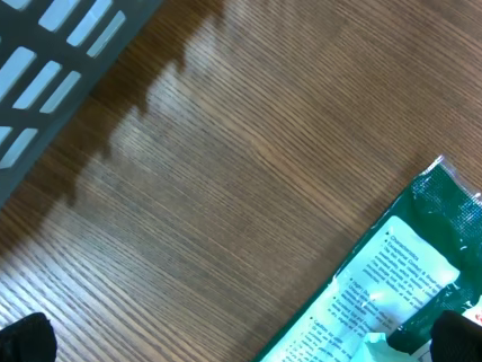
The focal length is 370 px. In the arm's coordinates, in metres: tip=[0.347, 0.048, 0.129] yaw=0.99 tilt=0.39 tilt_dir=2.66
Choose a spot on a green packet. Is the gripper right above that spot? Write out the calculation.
Green packet: pixel (443, 257)
Spot straight below the gripper: (253, 242)
Error right in the picture ≈ 0.116 m
Error up in the picture ≈ -0.005 m
Picture right, in the arm's axes = (cos(yaw), sin(yaw)) = (cos(0.99), sin(0.99)) = (0.549, 0.836)
Picture up, in the arm's axes = (-sin(yaw), cos(yaw)) = (-0.836, 0.549)
Move = error right × picture right + error up × picture up = 0.116 × (0.549, 0.836) + (-0.005) × (-0.836, 0.549) = (0.068, 0.094) m
Target = tip + move = (0.347, 0.048) + (0.068, 0.094) = (0.415, 0.142) m
Length of the move = √(0.068² + 0.094²) = 0.116 m
Lined up (within 0.02 m)? 0.116 ≥ 0.02, so no
